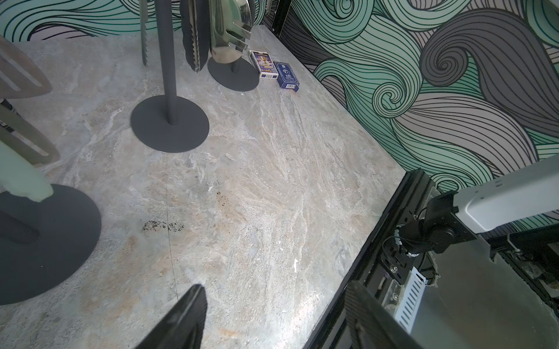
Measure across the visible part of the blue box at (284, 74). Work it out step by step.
Real size ≈ 10.1 cm
Edges: (278, 61), (291, 89)
Size in the image = √((291 - 278)² + (89 - 61)²) = 31 px
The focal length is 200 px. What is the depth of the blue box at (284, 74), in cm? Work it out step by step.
Depth = focal length · real size / size in the image = 200 · 10.1 / 31 = 65.2 cm
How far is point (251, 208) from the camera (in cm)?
37.8
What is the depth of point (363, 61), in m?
0.646
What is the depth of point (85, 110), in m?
0.350
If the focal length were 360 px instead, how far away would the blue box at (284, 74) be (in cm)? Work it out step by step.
Depth = focal length · real size / size in the image = 360 · 10.1 / 31 = 117.3 cm
